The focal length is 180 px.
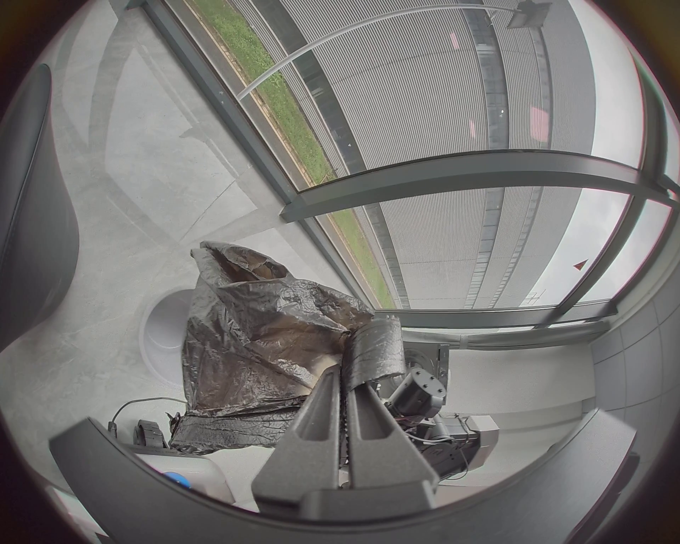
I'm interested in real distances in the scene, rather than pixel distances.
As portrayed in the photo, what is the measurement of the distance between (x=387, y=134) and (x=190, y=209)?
2.491ft

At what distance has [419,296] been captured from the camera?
1.48 meters

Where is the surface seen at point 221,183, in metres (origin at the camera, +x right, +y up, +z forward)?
(-0.457, 0.341, 0.589)

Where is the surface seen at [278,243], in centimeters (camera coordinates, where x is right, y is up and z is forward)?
(-30.1, 14.0, 86.5)

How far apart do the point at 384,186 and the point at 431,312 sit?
4.842 feet

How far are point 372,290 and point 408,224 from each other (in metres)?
0.78

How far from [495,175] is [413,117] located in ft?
1.14

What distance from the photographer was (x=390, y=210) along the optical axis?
884 mm

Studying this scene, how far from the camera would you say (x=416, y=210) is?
0.85 metres

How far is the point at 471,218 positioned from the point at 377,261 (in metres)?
0.65

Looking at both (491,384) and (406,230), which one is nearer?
(406,230)

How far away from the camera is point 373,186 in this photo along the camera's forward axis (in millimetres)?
652

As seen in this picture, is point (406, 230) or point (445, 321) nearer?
point (406, 230)

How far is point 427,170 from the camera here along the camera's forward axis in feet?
1.90

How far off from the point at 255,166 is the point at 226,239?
15.15 inches

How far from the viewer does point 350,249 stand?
3.942 ft

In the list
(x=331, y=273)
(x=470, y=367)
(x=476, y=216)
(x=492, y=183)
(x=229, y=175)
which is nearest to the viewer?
(x=492, y=183)

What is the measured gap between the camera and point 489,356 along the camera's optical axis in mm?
1499

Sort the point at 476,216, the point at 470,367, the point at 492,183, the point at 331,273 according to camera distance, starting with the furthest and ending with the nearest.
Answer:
the point at 470,367, the point at 331,273, the point at 476,216, the point at 492,183

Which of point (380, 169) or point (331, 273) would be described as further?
point (331, 273)

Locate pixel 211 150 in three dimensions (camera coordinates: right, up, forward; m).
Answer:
(-0.493, 0.469, 0.532)

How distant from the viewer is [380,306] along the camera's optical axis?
5.939 ft

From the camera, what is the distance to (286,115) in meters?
0.59
